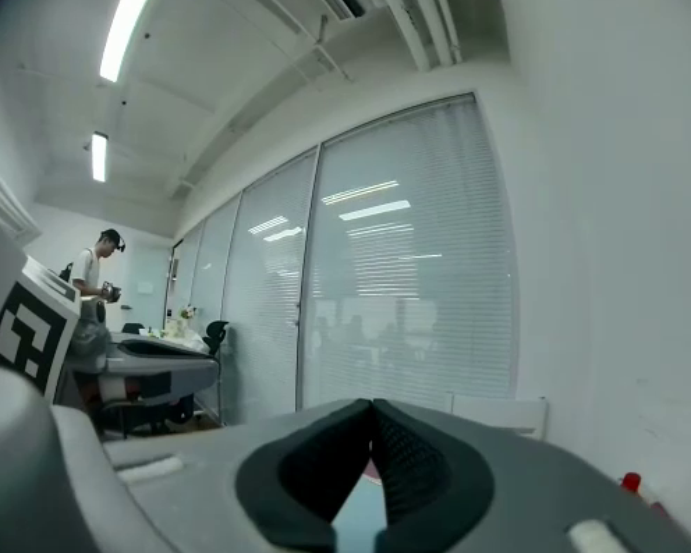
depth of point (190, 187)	3.83 m
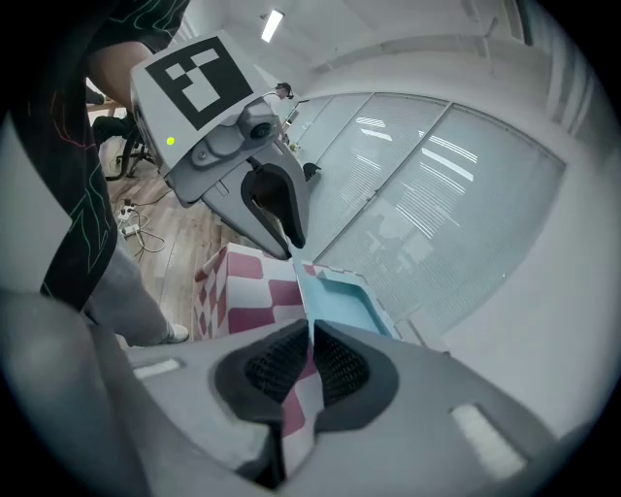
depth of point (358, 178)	1.31 m
